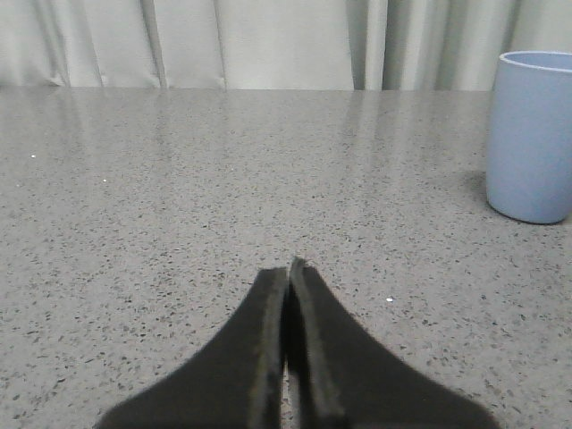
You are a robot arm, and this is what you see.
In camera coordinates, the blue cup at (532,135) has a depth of 273 mm.
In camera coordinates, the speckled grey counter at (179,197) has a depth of 335 mm.
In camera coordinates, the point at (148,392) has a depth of 61 mm.
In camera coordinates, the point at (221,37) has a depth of 641 mm.
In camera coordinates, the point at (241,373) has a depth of 67 mm.
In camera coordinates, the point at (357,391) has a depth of 62 mm.
